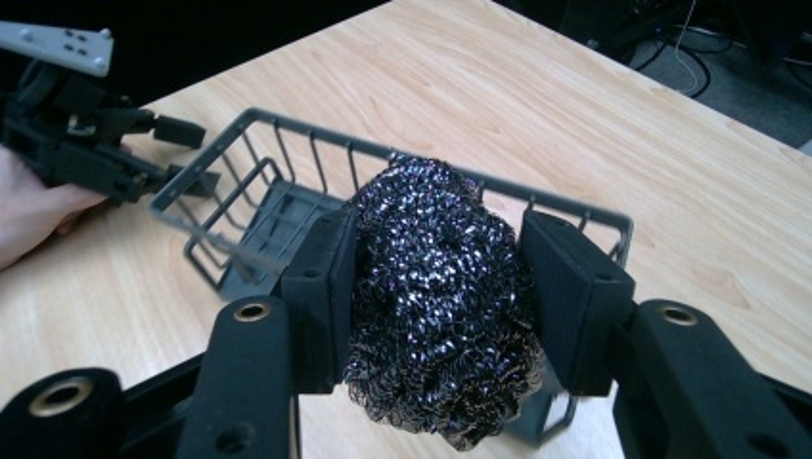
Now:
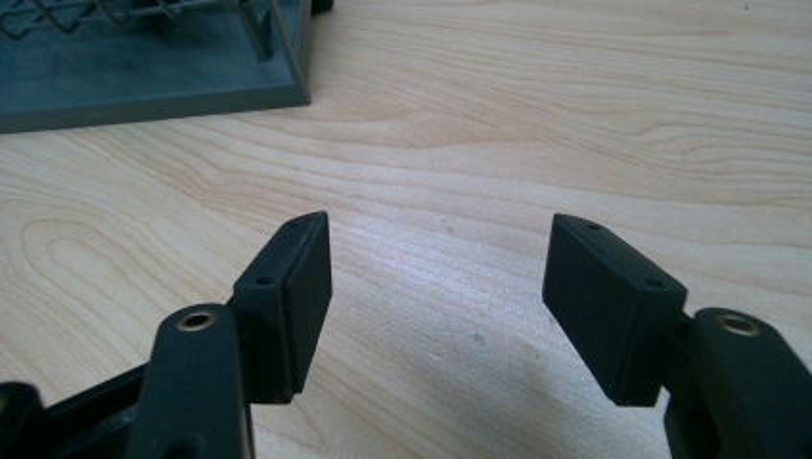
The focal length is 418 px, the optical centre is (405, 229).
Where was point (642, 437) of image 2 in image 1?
out of view
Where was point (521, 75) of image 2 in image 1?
out of view
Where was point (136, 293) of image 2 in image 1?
out of view
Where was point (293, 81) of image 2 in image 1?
[535, 437]
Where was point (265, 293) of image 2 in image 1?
on the gripper
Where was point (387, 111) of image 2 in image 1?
out of view
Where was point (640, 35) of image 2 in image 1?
out of view
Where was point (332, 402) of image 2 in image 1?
out of view
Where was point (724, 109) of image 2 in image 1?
out of view
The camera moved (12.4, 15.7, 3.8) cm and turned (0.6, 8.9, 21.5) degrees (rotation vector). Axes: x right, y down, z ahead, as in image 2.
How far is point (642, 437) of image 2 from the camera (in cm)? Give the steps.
Same point in image 1: out of view, so can't triangulate
Depth by eye ≈ 10.6 cm
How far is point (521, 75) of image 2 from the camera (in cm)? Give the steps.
Same point in image 1: out of view, so can't triangulate
Depth by eye ≈ 19.2 cm
